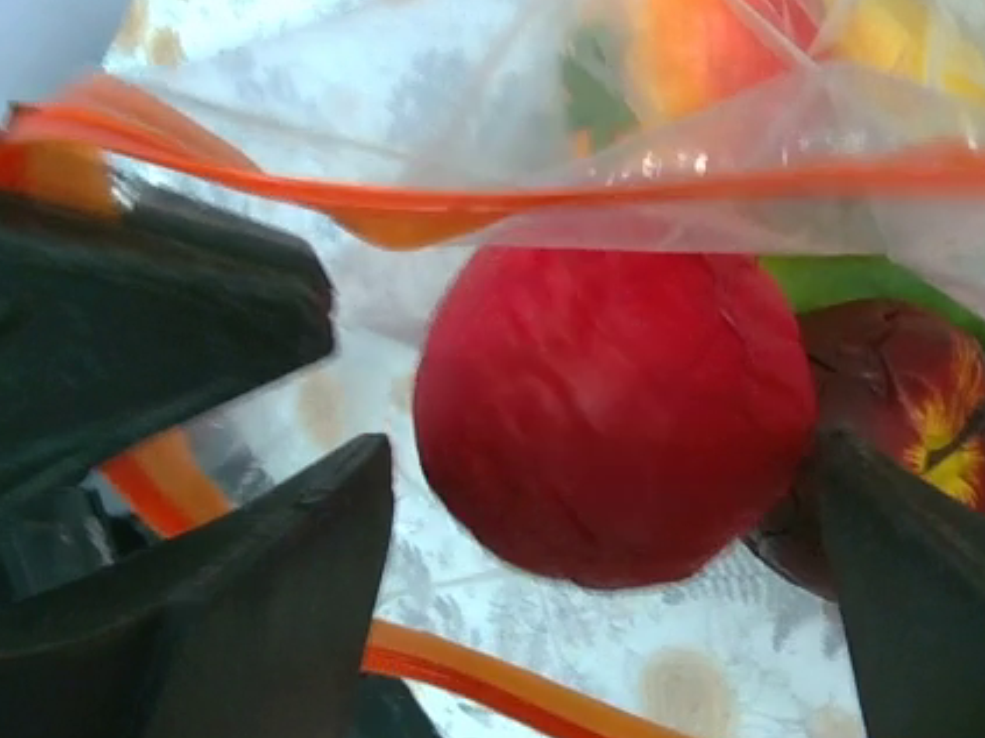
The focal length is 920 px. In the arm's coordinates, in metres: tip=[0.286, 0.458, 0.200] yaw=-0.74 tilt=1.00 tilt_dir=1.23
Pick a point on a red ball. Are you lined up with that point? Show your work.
Red ball: pixel (618, 401)
Going straight down, the gripper lands at: (607, 453)
Gap right in the image ≈ 0.012 m
Gap up in the image ≈ 0.009 m
Image right, in the arm's axes = (cos(yaw), sin(yaw)) = (cos(-0.74), sin(-0.74)) = (0.738, -0.674)
Image up, in the arm's axes = (-sin(yaw), cos(yaw)) = (0.674, 0.738)
Move = gap right × image right + gap up × image up = 0.012 × (0.738, -0.674) + 0.009 × (0.674, 0.738) = (0.015, -0.001) m
Target = tip + move = (0.286, 0.458) + (0.015, -0.001) = (0.301, 0.457) m
Distance to move = √(0.015² + (-0.001)²) = 0.015 m
Lined up (within 0.02 m)? 0.015 < 0.02, so yes
